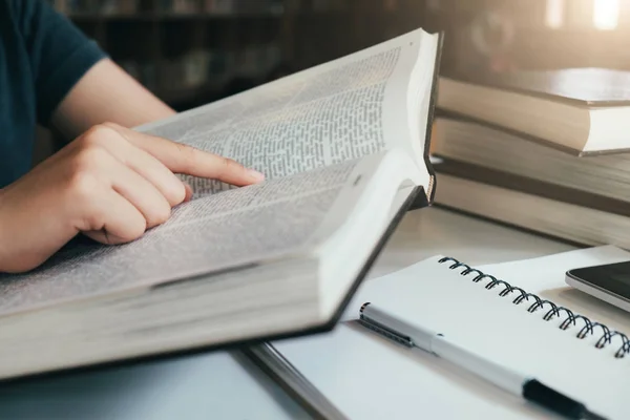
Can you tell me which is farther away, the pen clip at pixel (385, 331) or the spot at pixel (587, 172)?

The spot at pixel (587, 172)

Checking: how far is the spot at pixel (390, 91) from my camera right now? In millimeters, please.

About 583 millimeters

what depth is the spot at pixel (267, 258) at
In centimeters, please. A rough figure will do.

About 43 centimeters

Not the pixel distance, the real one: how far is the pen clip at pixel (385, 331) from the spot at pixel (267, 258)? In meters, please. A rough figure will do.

About 0.13 meters

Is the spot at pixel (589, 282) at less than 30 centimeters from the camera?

No

